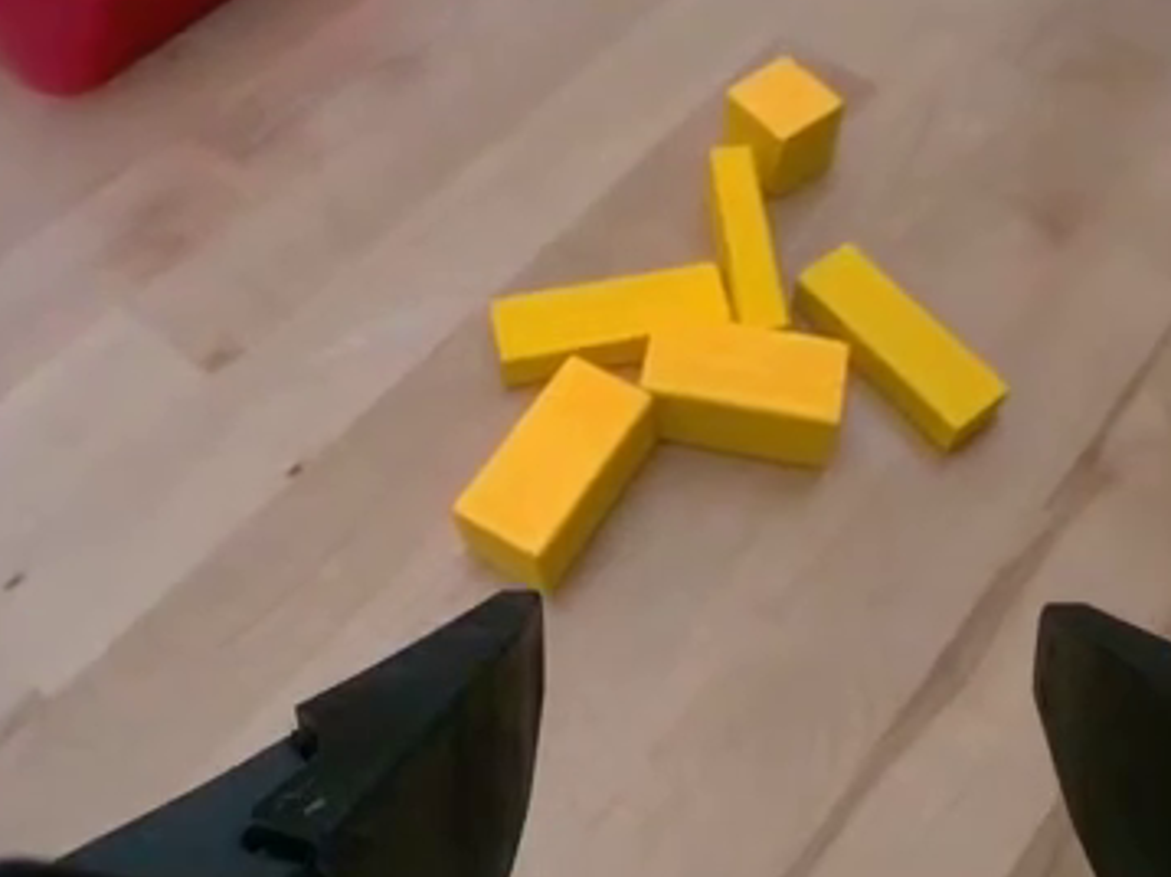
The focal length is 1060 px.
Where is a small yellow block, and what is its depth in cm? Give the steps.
Position in the image: (593, 319)
Endpoints: (498, 343), (727, 303)
Apparent span = √((727 - 498)² + (343 - 303)²) = 232 px
True span ≈ 7.4 cm
Distance from the camera = focal length · true span / apparent span = 1060 · 7.4 / 232 = 33.8 cm
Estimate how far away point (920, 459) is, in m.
0.336
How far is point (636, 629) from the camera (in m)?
0.307
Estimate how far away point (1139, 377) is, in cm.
35.4
